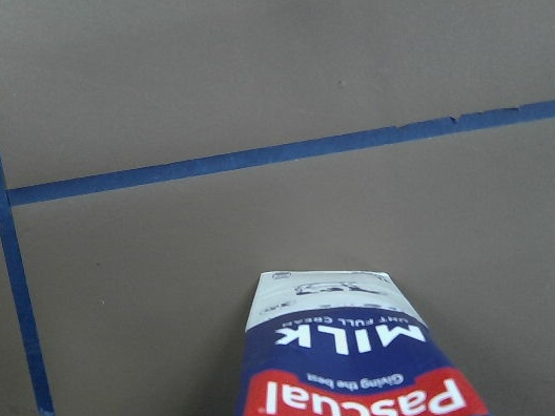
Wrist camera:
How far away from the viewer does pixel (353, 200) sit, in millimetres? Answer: Approximately 281 mm
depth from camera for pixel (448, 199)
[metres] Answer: Approximately 0.279 m
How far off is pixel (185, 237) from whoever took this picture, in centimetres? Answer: Approximately 28.7 cm
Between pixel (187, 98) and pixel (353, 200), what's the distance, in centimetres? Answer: Approximately 11.1 cm
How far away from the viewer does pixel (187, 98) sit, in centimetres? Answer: Approximately 28.1 cm
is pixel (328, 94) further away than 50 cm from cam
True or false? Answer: False
